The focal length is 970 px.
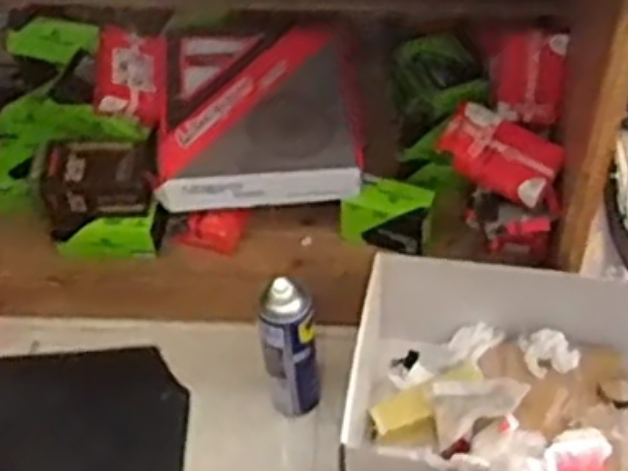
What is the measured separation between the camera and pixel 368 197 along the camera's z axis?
1.253 meters

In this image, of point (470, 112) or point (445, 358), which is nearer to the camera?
point (470, 112)

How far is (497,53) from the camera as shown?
48.73 inches

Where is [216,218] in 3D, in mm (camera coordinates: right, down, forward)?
(-124, -22, 1272)

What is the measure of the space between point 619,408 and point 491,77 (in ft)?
1.497

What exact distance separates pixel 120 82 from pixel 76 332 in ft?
1.155

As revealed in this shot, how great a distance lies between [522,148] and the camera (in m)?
1.154

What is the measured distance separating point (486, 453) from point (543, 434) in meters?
0.096

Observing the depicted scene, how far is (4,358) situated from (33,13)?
46.5 cm

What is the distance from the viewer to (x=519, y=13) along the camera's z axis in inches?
48.22

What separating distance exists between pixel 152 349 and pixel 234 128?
31.8 cm

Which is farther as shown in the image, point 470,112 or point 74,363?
point 74,363

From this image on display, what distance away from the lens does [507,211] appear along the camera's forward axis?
1177 millimetres

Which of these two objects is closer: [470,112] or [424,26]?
[470,112]

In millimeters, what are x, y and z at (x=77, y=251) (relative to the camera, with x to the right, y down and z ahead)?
(-300, 20, 1275)

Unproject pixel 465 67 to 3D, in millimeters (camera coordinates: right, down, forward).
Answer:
(204, -227, 1306)

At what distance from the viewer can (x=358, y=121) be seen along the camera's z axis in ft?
4.312

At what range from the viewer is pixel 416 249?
1.277 m

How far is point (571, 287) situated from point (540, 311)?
5.3 cm

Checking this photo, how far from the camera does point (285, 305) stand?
1.105m

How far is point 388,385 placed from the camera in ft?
4.380
